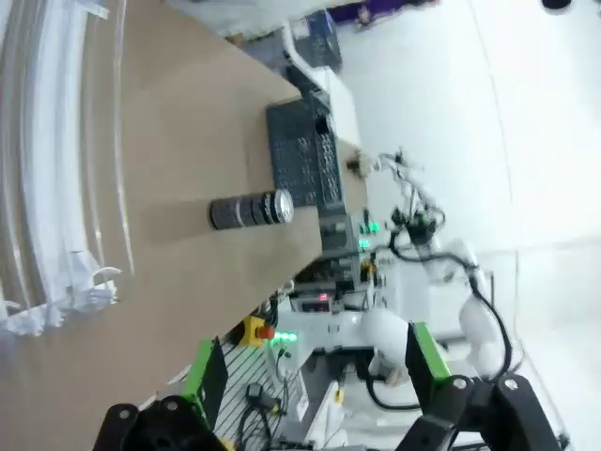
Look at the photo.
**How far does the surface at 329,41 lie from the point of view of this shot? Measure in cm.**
roughly 123.6 cm

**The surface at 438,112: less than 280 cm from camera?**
no

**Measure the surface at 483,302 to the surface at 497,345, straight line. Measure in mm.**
roughly 144 mm

